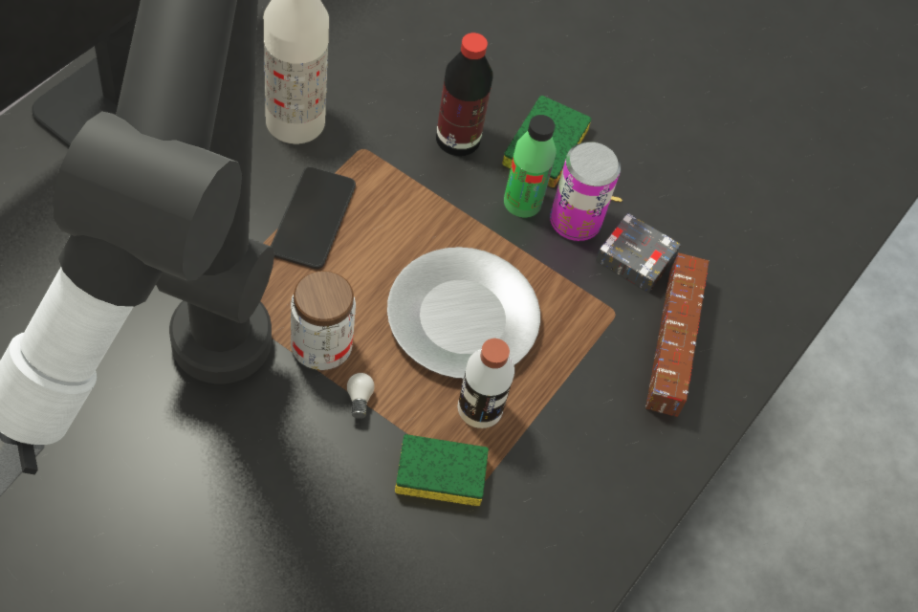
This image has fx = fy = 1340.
Could you estimate how far the bottle at [531, 168] is from the camera in cm? Round it.
=> 159 centimetres
Tell me the distance from the camera to the surface at [421, 162]. Measure in cm. Round it.
=> 171 centimetres
Under 400 centimetres from the camera, the surface at [606, 374]?
=> yep
What distance separates the sponge at [442, 469] from the bottle at [531, 168] in cm? Round it.
=> 38 centimetres
Compute the depth of the sponge at [442, 469] in camera coordinates. Measure in cm. Round it.
=> 145 centimetres
What's the depth to the box at [638, 252] in cm? Round it.
=> 163 centimetres
In this picture, how far from the camera is the jar at [322, 320] in cm? Round it.
=> 144 centimetres
